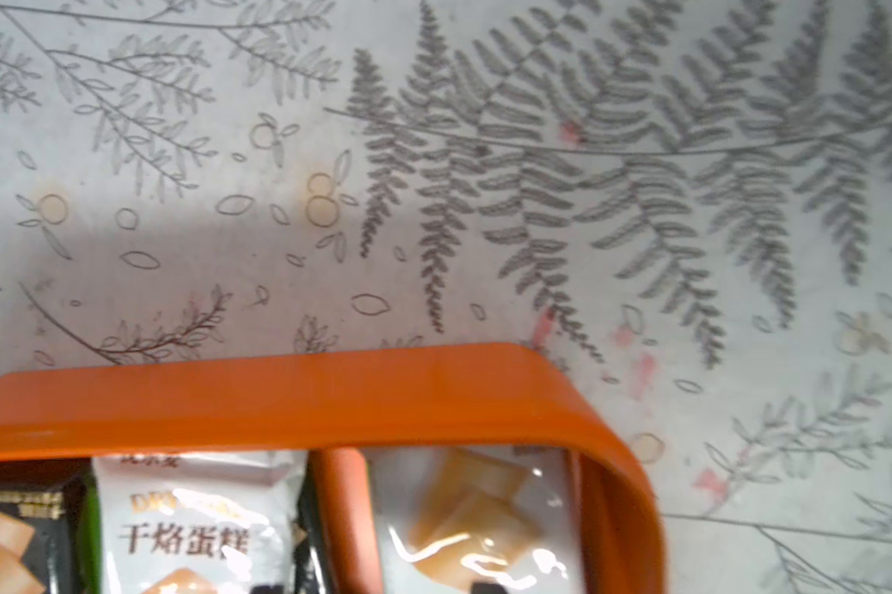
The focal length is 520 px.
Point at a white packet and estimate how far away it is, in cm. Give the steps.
Pixel: (196, 512)
Edges: (101, 581), (288, 585)
Apparent size = √((288 − 101)² + (585 − 581)²) = 187 px
Actual size ≈ 4.4 cm
Distance from the camera = focal length × actual size ÷ apparent size = 520 × 4.4 ÷ 187 = 12.2 cm
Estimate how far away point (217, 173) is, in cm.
14.1
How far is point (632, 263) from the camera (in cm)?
13.3
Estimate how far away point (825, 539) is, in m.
0.138
